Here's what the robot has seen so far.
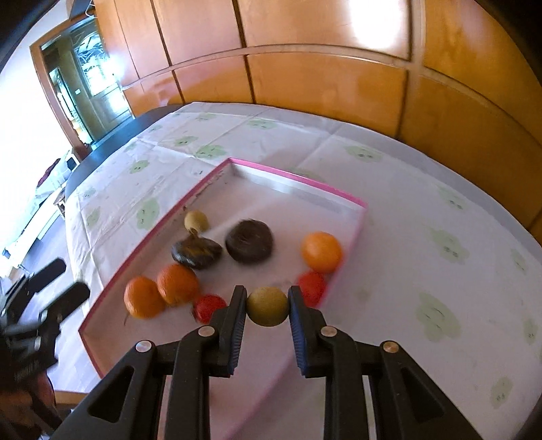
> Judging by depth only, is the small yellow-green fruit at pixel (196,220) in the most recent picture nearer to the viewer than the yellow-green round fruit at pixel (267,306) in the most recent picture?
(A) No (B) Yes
A
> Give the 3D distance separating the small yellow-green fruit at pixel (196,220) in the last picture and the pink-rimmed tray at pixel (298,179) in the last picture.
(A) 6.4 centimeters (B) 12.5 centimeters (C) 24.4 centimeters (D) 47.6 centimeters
B
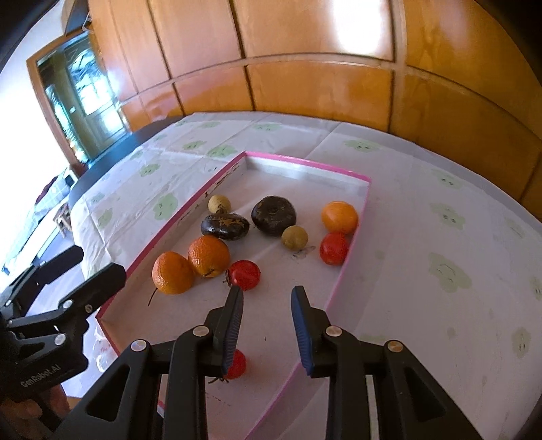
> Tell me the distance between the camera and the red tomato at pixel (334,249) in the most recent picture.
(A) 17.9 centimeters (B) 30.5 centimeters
A
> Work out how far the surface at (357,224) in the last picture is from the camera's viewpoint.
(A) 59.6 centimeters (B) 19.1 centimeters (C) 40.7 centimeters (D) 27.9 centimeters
B
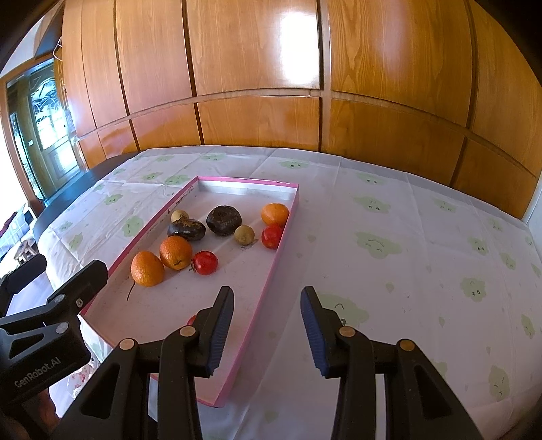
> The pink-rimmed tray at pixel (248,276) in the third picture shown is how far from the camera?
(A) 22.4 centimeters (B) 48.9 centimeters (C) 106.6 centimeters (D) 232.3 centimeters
A
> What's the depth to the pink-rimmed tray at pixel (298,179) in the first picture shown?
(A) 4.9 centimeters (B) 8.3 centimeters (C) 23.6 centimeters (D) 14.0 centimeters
C
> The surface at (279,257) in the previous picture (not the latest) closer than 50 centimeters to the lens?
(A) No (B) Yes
B
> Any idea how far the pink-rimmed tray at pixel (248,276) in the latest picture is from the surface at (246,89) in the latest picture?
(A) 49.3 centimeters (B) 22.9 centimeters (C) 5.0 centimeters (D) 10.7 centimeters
A
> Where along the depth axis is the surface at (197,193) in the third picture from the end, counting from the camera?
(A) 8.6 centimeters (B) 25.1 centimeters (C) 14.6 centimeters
B
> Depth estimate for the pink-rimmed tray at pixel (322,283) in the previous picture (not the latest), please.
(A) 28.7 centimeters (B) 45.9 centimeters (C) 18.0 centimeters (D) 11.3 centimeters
C
